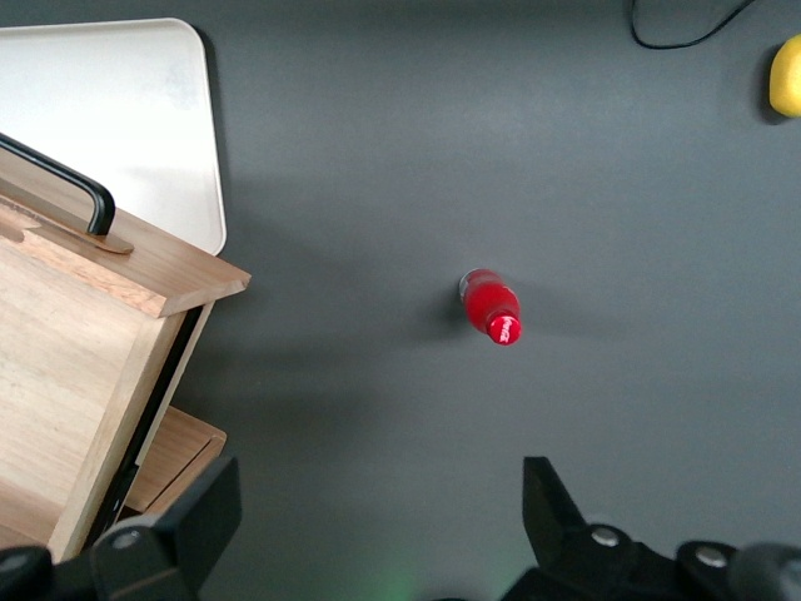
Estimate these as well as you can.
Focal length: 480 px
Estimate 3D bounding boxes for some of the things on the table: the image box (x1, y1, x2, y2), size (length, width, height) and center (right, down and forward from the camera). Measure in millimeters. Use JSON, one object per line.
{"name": "red bottle", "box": [459, 269, 522, 346], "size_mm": [41, 40, 195], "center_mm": [85, -5, 492]}

